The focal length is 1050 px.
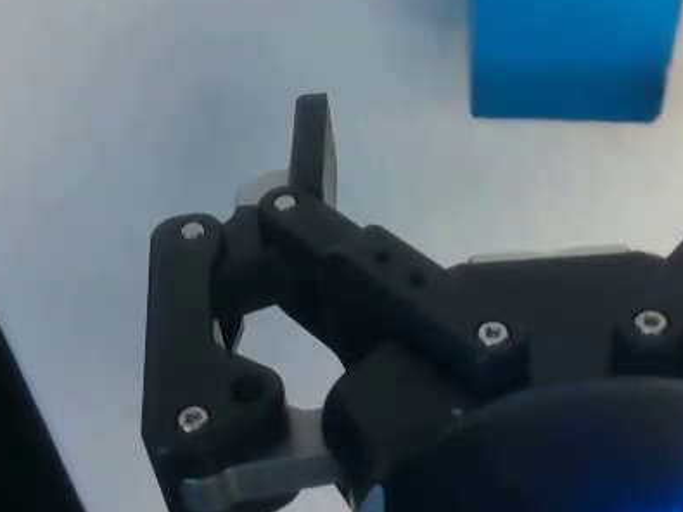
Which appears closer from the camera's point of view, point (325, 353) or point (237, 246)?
point (237, 246)

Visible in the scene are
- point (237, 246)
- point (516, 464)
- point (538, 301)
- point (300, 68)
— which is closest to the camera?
point (516, 464)

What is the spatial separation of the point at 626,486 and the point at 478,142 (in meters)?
0.237

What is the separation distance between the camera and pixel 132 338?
41.9 cm

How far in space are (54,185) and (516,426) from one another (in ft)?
0.923

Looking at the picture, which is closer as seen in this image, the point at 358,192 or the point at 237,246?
the point at 237,246

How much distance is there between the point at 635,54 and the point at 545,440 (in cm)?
16.4

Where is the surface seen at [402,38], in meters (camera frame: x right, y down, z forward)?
(0.018, -0.065, 0.314)

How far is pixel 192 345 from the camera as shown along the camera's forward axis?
15.7 centimetres

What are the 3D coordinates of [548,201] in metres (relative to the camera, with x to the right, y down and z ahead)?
(0.070, -0.018, 0.350)

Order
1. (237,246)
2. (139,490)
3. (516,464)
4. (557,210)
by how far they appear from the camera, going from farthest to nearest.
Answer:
(139,490) > (557,210) > (237,246) > (516,464)

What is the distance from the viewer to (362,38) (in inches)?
12.43

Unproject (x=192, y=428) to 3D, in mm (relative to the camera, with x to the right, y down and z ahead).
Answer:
(-20, 23, 144)

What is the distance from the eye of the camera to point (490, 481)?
113 mm

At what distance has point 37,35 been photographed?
0.328 metres

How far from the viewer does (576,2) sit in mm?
247

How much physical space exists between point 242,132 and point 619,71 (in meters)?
0.133

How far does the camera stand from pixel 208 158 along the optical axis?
353mm

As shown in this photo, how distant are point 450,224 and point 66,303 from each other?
0.154 meters

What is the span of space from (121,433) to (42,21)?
0.665 ft

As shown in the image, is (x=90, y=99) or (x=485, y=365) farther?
(x=90, y=99)

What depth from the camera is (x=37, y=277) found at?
0.401 metres

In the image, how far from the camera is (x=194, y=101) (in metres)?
0.338
